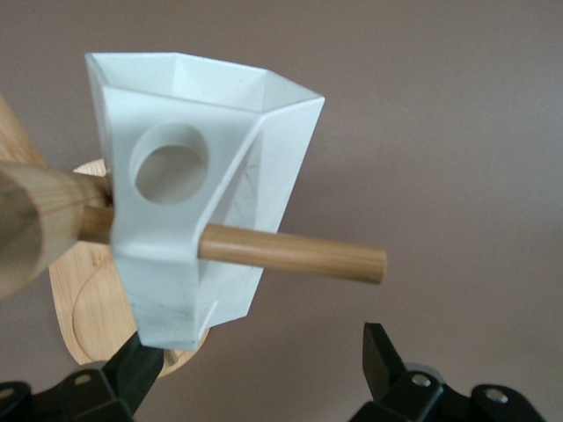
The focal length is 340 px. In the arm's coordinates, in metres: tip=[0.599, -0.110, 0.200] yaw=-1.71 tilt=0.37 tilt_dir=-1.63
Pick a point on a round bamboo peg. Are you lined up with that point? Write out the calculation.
Round bamboo peg: pixel (290, 253)
Where the gripper would land: (204, 265)
Gap right in the picture ≈ -0.013 m, after correcting for the viewing angle (in raw pixels, the point is right of the landing spot)
Gap up in the picture ≈ 0.057 m
Picture right, in the arm's axes = (cos(yaw), sin(yaw)) = (cos(-1.71), sin(-1.71)) = (-0.139, -0.990)
Picture up, in the arm's axes = (-sin(yaw), cos(yaw)) = (0.990, -0.139)
Move = gap right · picture right + gap up · picture up = -0.013 · (-0.139, -0.990) + 0.057 · (0.990, -0.139) = (0.058, 0.005) m
Goal = tip + move = (0.599, -0.110) + (0.058, 0.005) = (0.657, -0.105) m
Distance to move = √(0.058² + 0.005²) = 0.058 m
Lined up (within 0.02 m)? 0.058 ≥ 0.02, so no
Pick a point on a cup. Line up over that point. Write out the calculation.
Cup: pixel (190, 225)
Where the gripper would land: (204, 265)
Gap right in the picture ≈ -0.037 m
Gap up in the picture ≈ 0.065 m
Picture right, in the arm's axes = (cos(yaw), sin(yaw)) = (cos(-1.71), sin(-1.71)) = (-0.139, -0.990)
Picture up, in the arm's axes = (-sin(yaw), cos(yaw)) = (0.990, -0.139)
Move = gap right · picture right + gap up · picture up = -0.037 · (-0.139, -0.990) + 0.065 · (0.990, -0.139) = (0.069, 0.028) m
Goal = tip + move = (0.599, -0.110) + (0.069, 0.028) = (0.668, -0.082) m
Distance to move = √(0.069² + 0.028²) = 0.074 m
Lined up before moving (within 0.02 m)? 0.074 ≥ 0.02, so no
